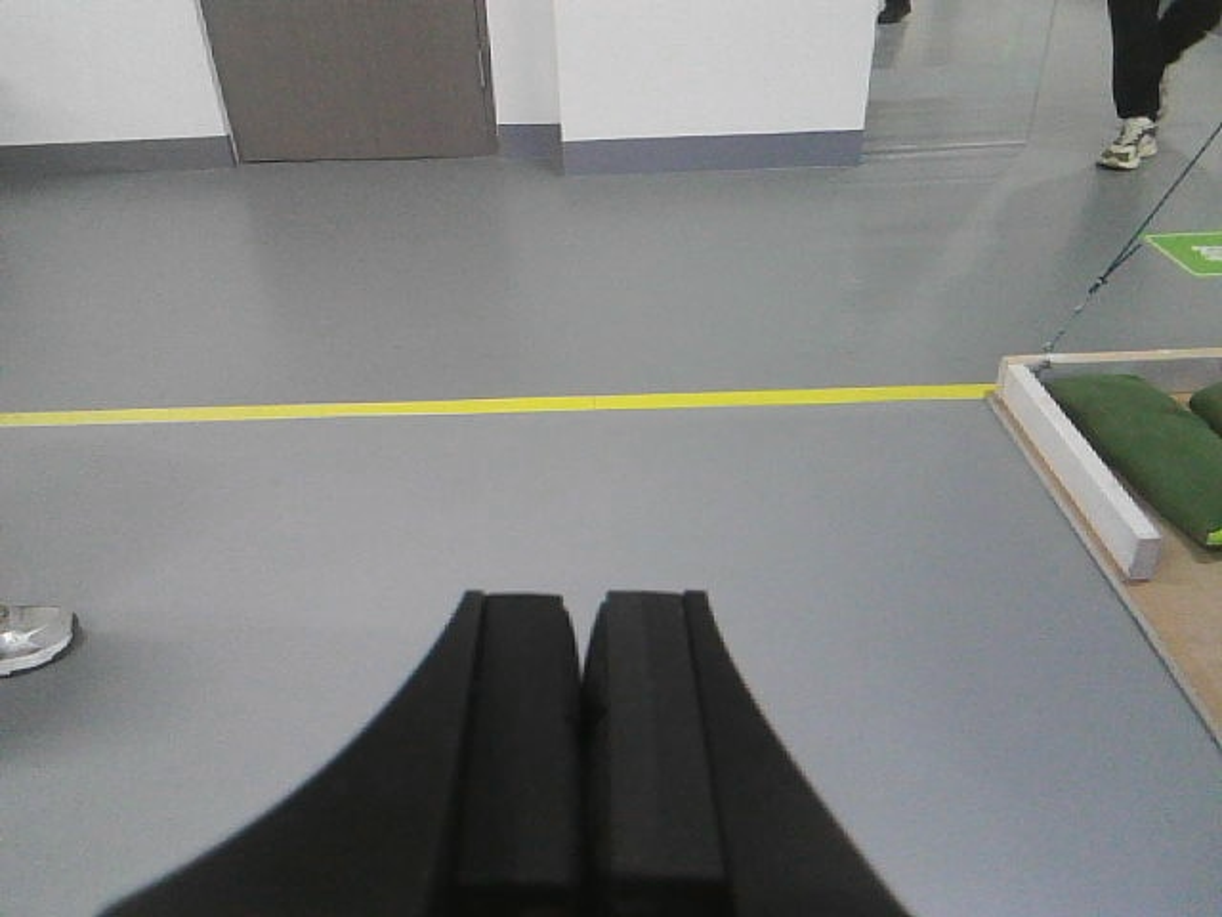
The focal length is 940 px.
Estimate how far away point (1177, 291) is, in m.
2.160
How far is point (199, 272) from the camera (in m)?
2.545
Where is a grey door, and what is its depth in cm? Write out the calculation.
Position in the image: (350, 77)
Endpoints: (218, 81), (491, 81)
Apparent size = 491 - 218 = 273 px
Physical size: about 92.4 cm
Depth = focal length * physical size / apparent size = 940 * 92.4 / 273 = 318.2 cm
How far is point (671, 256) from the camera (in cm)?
246.2
